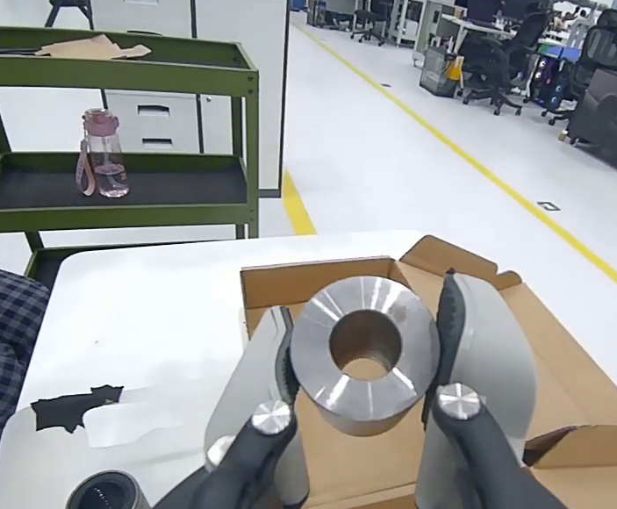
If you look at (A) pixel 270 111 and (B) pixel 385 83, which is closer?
(A) pixel 270 111

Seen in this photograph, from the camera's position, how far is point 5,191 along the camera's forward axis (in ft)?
3.904

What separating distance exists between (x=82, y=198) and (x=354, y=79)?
3.667 meters

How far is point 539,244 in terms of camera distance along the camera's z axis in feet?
6.611

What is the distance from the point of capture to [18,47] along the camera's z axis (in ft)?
3.854

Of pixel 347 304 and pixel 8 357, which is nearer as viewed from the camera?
pixel 347 304

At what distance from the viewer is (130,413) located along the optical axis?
1.234ft

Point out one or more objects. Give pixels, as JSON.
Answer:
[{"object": "shiny steel ring", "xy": [363, 356]}]

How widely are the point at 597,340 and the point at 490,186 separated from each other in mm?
1385

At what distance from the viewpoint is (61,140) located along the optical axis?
255.5 centimetres

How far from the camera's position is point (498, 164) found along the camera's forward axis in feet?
9.572

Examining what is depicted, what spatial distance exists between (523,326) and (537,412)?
20.5cm

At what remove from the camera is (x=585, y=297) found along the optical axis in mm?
1660

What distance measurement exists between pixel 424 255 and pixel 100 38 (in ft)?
3.439

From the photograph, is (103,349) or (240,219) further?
(240,219)

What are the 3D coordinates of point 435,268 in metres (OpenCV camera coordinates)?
(0.182, 0.019, 0.610)

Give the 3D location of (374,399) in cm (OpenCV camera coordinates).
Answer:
(1.5, 3.6, 10.0)

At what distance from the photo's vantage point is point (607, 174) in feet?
10.108
